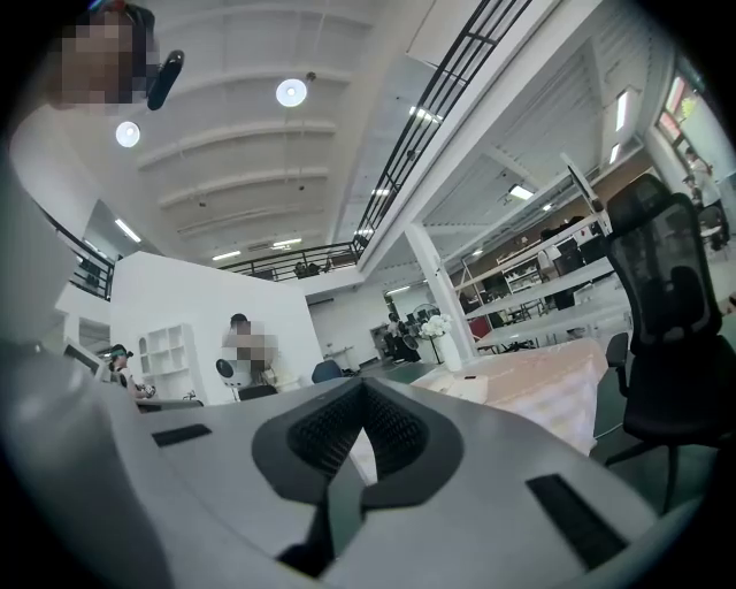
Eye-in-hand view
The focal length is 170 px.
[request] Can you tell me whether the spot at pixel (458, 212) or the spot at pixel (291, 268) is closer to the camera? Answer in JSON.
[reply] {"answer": "spot at pixel (458, 212)"}
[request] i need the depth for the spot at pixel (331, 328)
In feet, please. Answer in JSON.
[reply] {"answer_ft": 17.5}
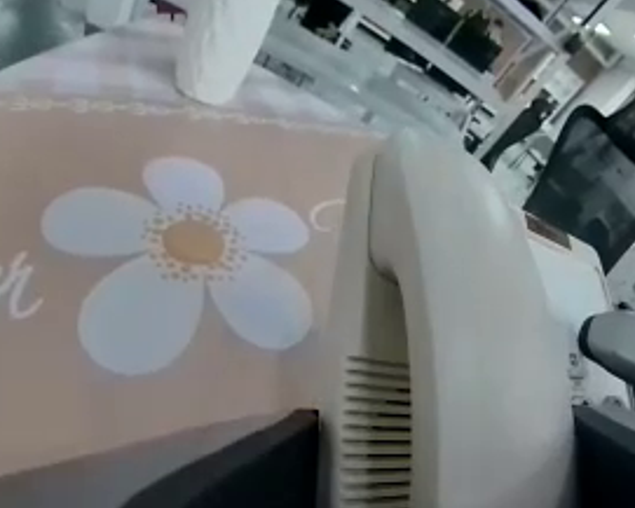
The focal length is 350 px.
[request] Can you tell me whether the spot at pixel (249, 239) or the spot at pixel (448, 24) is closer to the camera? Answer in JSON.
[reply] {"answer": "spot at pixel (249, 239)"}
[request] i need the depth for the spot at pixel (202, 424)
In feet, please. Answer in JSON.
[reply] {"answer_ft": 0.6}
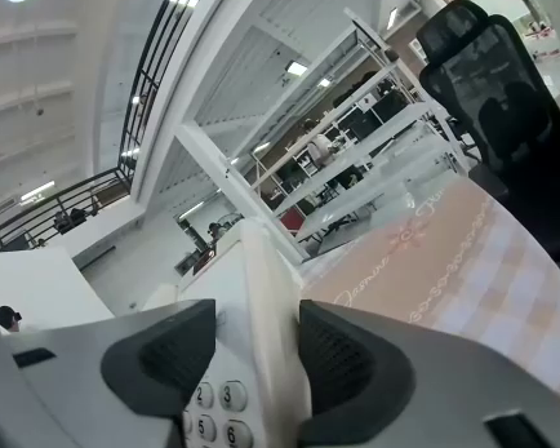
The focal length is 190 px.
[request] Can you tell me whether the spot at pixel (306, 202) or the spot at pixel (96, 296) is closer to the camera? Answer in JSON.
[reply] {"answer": "spot at pixel (96, 296)"}
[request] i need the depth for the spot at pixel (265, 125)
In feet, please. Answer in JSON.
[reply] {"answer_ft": 6.3}
